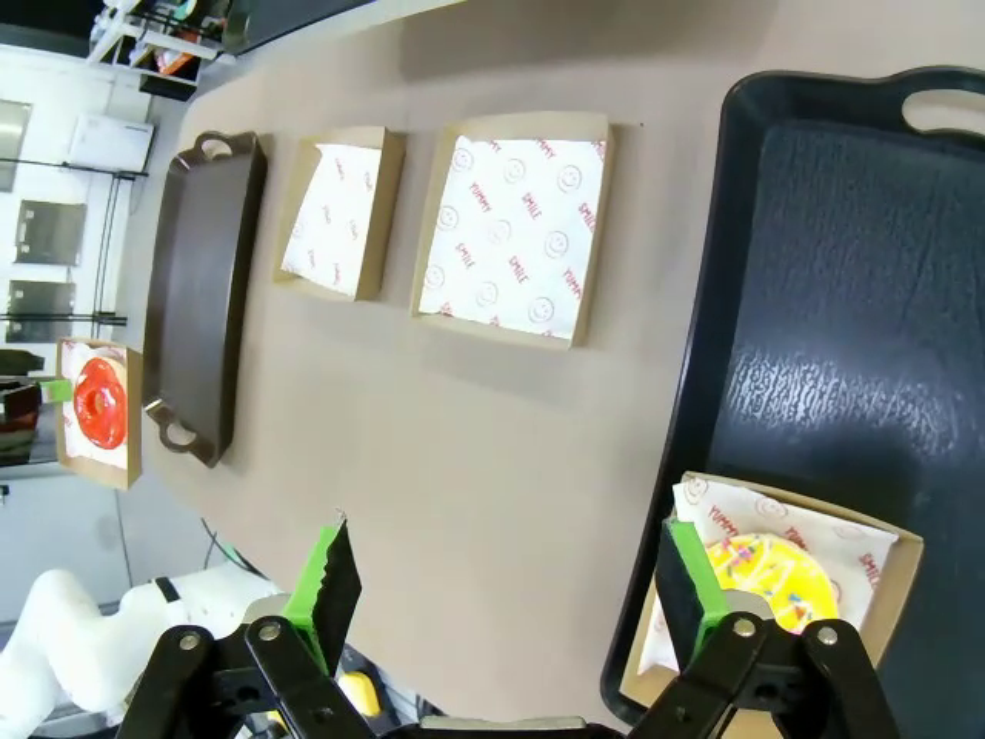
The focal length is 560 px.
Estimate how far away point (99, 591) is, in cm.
325.7
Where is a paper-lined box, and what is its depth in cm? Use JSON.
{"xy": [343, 183], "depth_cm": 47.3}
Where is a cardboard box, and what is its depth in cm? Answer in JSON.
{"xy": [556, 127], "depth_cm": 33.5}
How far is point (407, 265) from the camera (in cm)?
43.2
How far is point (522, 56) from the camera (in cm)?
36.4
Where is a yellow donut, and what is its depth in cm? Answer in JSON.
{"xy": [764, 565], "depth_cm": 24.3}
